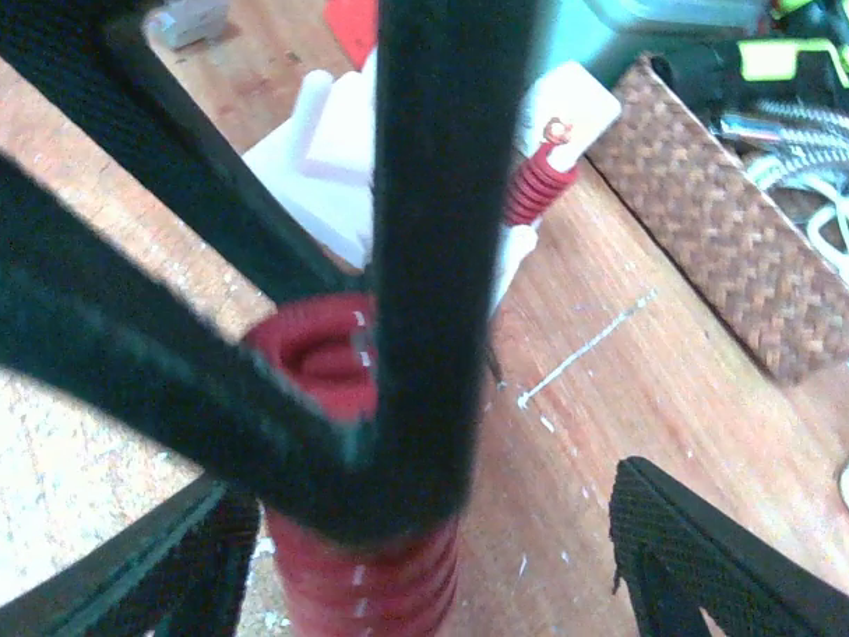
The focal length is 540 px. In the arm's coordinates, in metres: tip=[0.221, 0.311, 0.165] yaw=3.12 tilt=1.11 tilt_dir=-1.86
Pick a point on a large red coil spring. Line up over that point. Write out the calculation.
Large red coil spring: at (395, 588)
Where the gripper would land: (261, 575)
Gap right in the image ≈ -0.012 m, after correcting for the viewing angle (in raw pixels, the point is right of the landing spot)
Gap up in the image ≈ -0.017 m
Image right, in the arm's axes = (cos(yaw), sin(yaw)) = (cos(3.12), sin(3.12)) = (-1.000, 0.022)
Image up, in the arm's axes = (-sin(yaw), cos(yaw)) = (-0.022, -1.000)
Move = gap right * image right + gap up * image up = -0.012 * (-1.000, 0.022) + (-0.017) * (-0.022, -1.000) = (0.012, 0.017) m
Goal = tip + move = (0.221, 0.311) + (0.012, 0.017) = (0.233, 0.328) m
Distance to move = sqrt(0.012^2 + 0.017^2) = 0.021 m
Lined up to begin with (within 0.02 m)? 0.021 >= 0.02, so no
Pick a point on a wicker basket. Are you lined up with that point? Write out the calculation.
Wicker basket: at (724, 232)
Where the gripper would land: (261, 575)
Gap right in the image ≈ 0.279 m
Gap up in the image ≈ 0.230 m
Image right, in the arm's axes = (cos(yaw), sin(yaw)) = (cos(3.12), sin(3.12)) = (-1.000, 0.022)
Image up, in the arm's axes = (-sin(yaw), cos(yaw)) = (-0.022, -1.000)
Move = gap right * image right + gap up * image up = 0.279 * (-1.000, 0.022) + 0.230 * (-0.022, -1.000) = (-0.284, -0.224) m
Goal = tip + move = (0.221, 0.311) + (-0.284, -0.224) = (-0.063, 0.087) m
Distance to move = sqrt((-0.284)^2 + (-0.224)^2) = 0.362 m
Lined up (within 0.02 m)? 0.362 >= 0.02, so no
